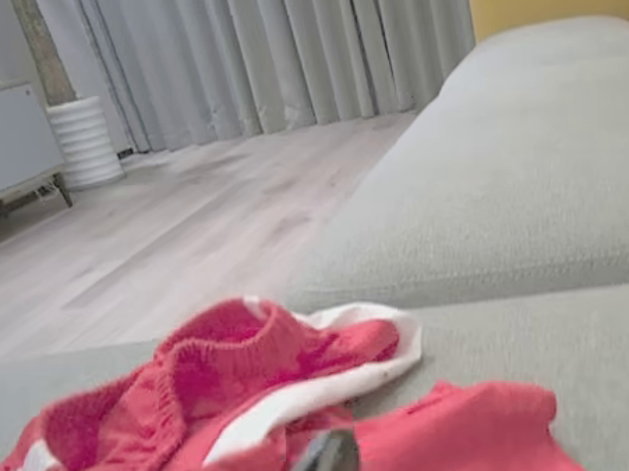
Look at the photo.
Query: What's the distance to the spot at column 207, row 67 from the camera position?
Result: It's roughly 13.3 ft from the lens.
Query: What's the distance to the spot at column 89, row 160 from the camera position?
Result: It's roughly 11.5 ft from the lens.
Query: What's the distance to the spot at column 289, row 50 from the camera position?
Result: It's roughly 12.8 ft from the lens.
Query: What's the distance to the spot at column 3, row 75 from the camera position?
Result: It's roughly 11.7 ft from the lens.
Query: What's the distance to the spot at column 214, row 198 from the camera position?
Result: It's roughly 9.1 ft from the lens.
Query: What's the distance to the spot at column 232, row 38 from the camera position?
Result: It's roughly 13.0 ft from the lens.
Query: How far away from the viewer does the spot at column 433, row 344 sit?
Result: Close to 1.2 ft.
